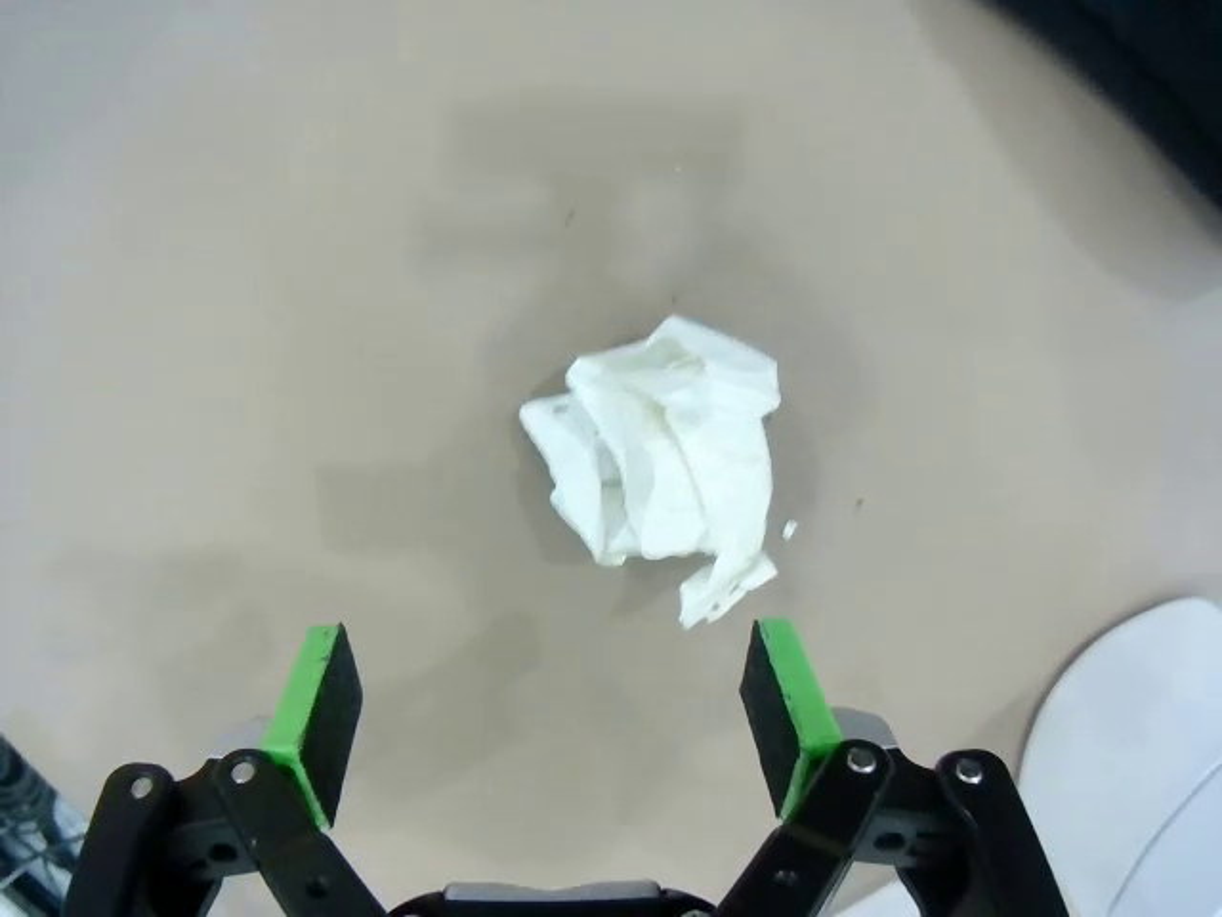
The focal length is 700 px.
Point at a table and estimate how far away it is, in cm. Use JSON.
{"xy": [230, 230], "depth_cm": 17.6}
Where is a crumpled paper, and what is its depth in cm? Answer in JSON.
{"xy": [661, 469], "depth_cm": 18.5}
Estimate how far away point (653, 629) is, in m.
0.23
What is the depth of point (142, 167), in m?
0.17
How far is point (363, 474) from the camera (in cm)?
20.4
